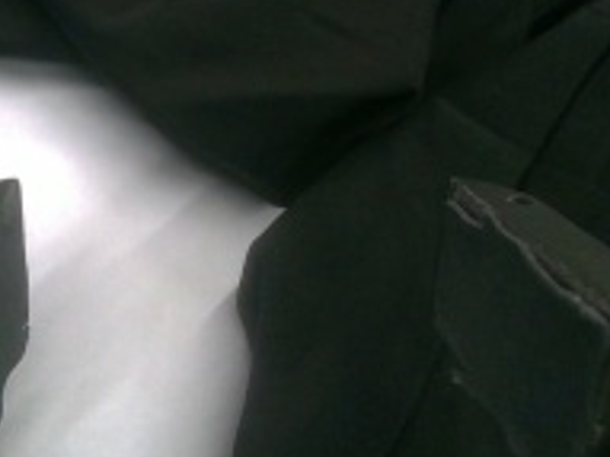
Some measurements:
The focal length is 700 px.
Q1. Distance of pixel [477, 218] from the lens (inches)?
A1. About 3.7 in

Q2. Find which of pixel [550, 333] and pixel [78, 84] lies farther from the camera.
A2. Pixel [78, 84]

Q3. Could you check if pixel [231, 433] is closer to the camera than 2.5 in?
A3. No

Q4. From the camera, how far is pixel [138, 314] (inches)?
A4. About 5.2 in

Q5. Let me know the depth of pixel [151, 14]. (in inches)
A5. About 4.9 in

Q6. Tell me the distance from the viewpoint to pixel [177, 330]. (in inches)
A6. About 5.3 in

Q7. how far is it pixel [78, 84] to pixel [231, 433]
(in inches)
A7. About 3.1 in

